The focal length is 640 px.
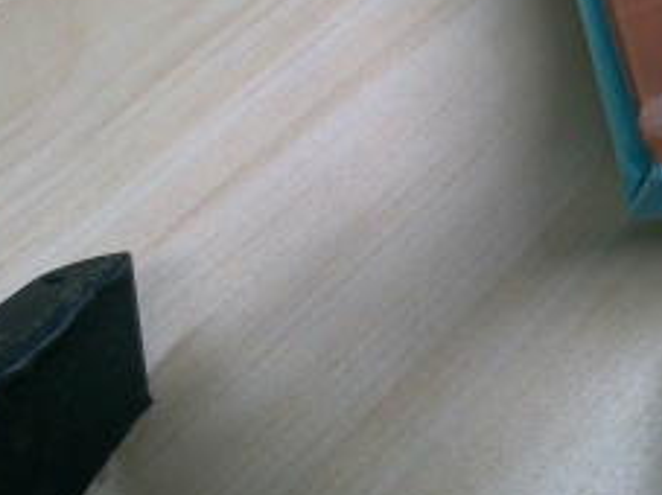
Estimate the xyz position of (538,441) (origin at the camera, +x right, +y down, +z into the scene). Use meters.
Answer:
(0.031, 0.029, 0.092)

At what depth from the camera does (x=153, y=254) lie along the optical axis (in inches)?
4.36

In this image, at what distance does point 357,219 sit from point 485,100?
0.036 meters

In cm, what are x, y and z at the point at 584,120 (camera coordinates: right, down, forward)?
(4.8, -2.4, 11.5)

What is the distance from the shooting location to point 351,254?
0.107m

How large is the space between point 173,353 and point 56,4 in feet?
0.276

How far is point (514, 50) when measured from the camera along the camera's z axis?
0.406 feet

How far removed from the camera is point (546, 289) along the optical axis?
10.2 cm

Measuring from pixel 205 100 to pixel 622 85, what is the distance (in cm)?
7.8

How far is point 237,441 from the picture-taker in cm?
9.6

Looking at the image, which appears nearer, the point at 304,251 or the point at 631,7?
the point at 631,7

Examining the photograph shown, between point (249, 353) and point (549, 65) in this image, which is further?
point (549, 65)

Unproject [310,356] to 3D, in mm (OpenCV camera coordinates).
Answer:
(-3, 17, 100)

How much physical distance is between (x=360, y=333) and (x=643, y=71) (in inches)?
2.20

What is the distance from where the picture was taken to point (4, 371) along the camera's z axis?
62 mm

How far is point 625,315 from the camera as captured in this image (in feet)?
0.323

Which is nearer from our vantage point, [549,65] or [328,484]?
[328,484]

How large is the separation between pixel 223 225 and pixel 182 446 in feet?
0.121

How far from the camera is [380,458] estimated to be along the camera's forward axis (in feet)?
0.305

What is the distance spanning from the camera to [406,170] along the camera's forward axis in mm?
114

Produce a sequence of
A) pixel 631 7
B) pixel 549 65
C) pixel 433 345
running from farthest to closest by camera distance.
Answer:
1. pixel 549 65
2. pixel 433 345
3. pixel 631 7

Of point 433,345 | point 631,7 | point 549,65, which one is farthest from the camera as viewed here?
point 549,65

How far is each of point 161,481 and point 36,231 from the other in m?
0.049
